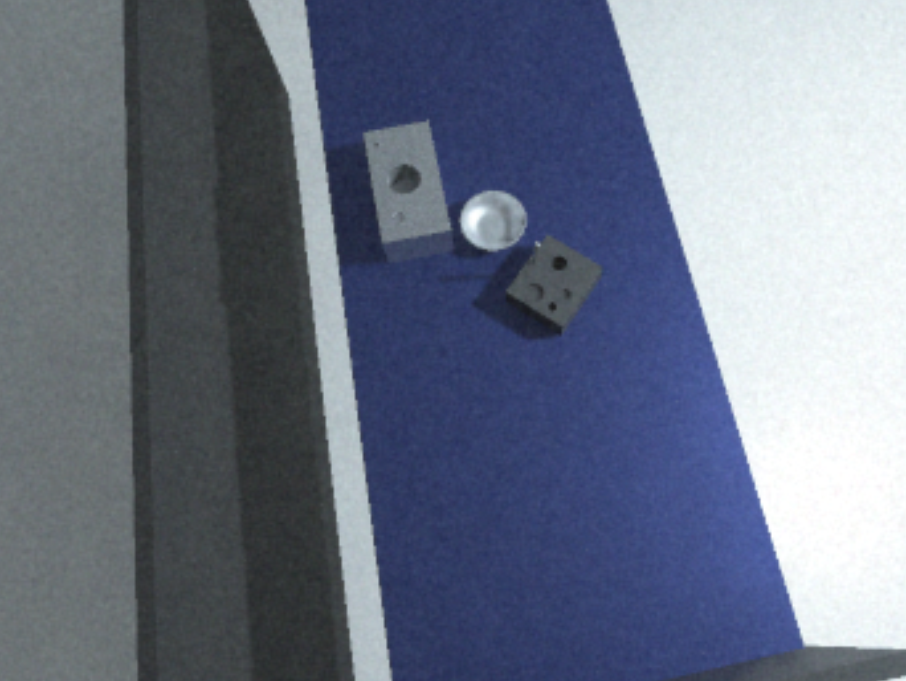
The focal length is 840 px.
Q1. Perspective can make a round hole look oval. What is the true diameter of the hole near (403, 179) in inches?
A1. 1.9 in

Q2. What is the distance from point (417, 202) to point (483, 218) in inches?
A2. 4.5 in

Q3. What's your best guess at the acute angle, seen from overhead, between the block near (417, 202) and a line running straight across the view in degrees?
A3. 79°

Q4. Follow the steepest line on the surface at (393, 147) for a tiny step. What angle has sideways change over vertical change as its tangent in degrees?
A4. 90°

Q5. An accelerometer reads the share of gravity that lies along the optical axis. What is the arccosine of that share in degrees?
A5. 19°

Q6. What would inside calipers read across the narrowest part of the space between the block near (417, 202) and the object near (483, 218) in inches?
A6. 0.6 in

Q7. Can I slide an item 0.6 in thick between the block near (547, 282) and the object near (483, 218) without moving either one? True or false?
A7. True

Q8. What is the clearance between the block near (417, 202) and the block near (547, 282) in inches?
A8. 4.3 in

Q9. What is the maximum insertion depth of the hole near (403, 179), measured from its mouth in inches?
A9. 1.6 in

